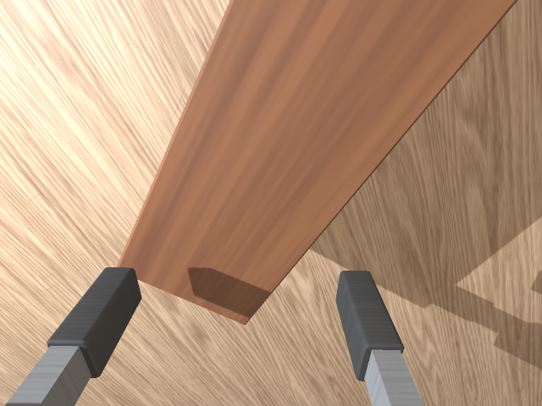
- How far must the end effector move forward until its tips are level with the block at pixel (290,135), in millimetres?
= 10
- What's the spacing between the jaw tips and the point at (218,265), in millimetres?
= 16
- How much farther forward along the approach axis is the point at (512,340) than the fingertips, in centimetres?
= 9.5
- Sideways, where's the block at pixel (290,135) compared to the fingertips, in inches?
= right 0.7
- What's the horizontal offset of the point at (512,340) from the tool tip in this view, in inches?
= right 8.6
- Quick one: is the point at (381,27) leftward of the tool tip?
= no
